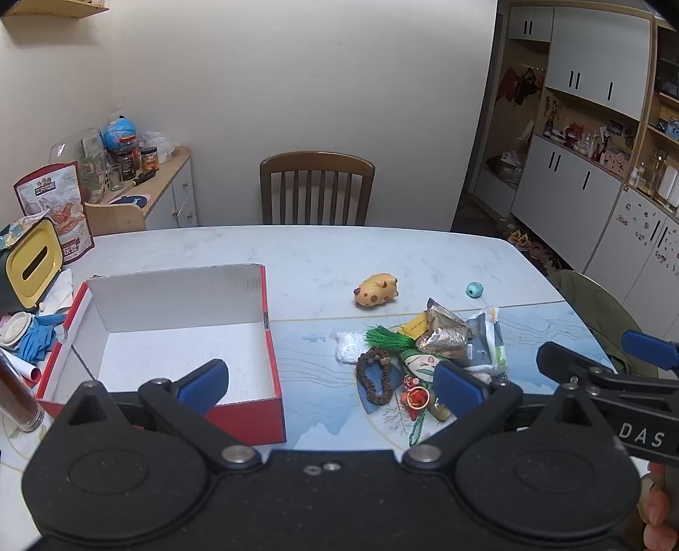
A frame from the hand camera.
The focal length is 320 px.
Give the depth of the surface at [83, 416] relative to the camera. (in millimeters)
The camera is 64 mm from the surface at [83, 416].
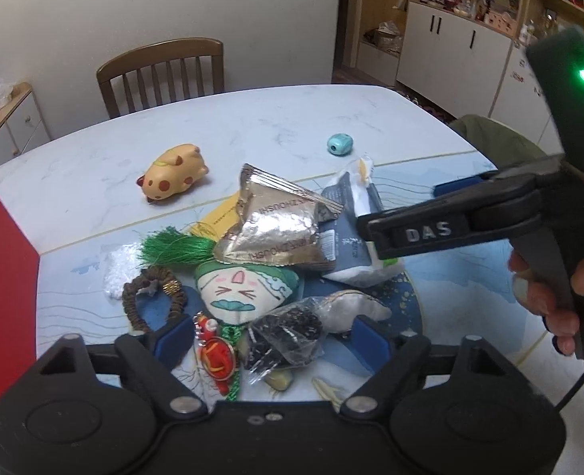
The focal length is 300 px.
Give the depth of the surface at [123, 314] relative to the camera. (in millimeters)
The camera is 217 mm from the surface at [123, 314].
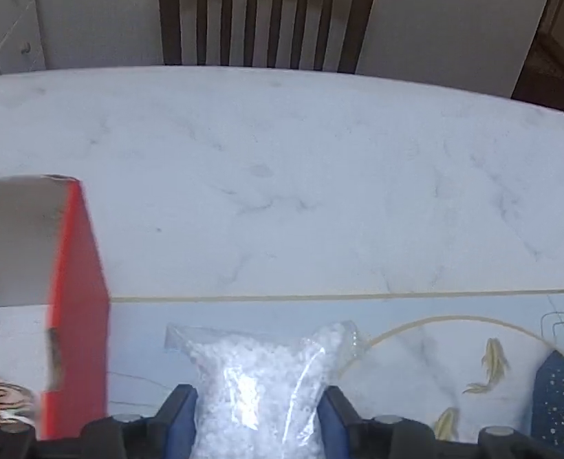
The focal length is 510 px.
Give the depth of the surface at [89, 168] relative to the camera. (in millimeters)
The camera is 411 mm from the surface at [89, 168].
